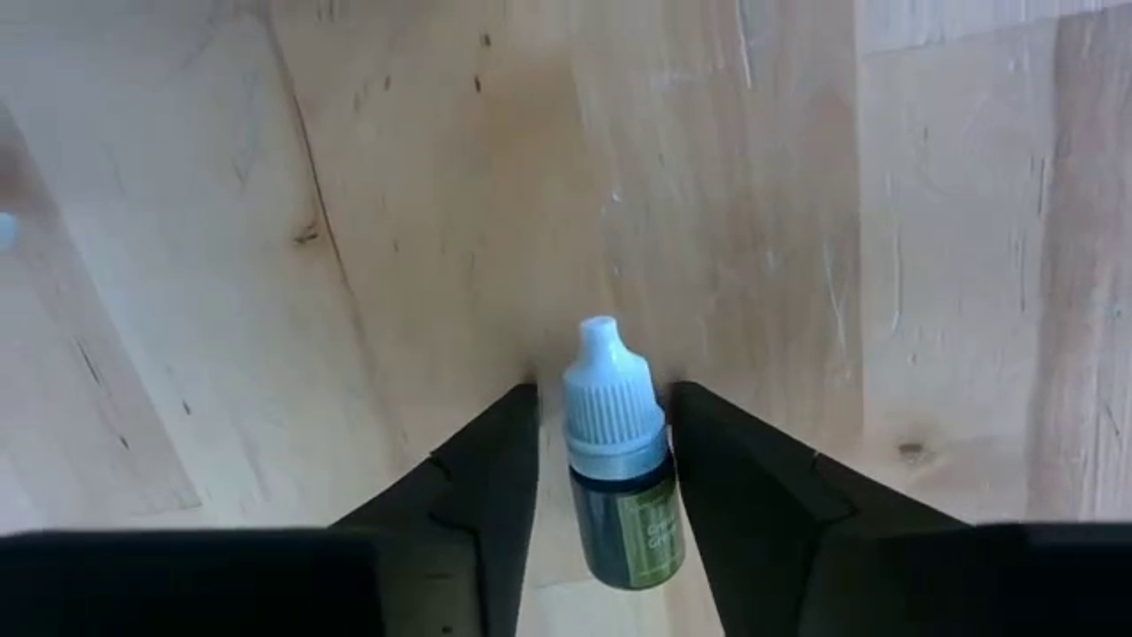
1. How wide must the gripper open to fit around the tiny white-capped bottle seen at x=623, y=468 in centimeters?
To grasp the tiny white-capped bottle seen at x=623, y=468, the gripper must open about 1.6 cm.
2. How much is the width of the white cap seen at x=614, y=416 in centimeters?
Measured across, the white cap seen at x=614, y=416 comes to 1.4 cm.
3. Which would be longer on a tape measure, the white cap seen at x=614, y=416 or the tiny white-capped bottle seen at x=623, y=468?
Between the white cap seen at x=614, y=416 and the tiny white-capped bottle seen at x=623, y=468, the one that would be longer end to end is the tiny white-capped bottle.
